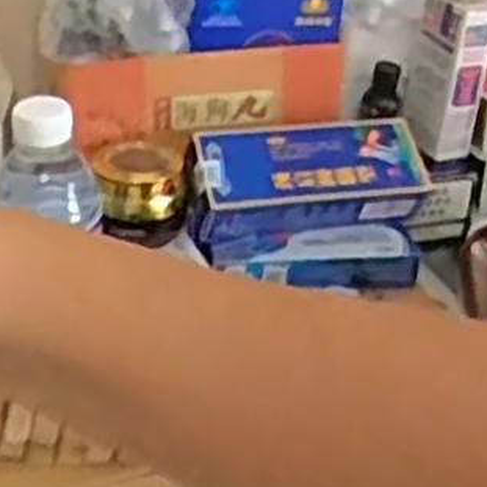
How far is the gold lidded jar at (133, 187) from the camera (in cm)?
68.1
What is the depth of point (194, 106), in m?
0.71
